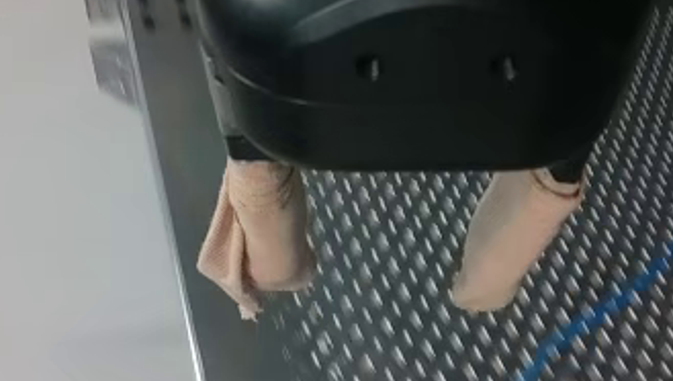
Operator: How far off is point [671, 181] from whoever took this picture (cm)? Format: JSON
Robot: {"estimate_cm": 50.4}
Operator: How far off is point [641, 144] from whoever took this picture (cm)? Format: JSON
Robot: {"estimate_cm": 52.8}
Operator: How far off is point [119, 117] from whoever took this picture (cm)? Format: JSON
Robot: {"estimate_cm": 48.0}
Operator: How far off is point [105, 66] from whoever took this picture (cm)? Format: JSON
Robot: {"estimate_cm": 51.1}
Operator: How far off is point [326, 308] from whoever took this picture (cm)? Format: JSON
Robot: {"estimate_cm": 38.4}
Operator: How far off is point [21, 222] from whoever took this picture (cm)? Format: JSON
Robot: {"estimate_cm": 40.4}
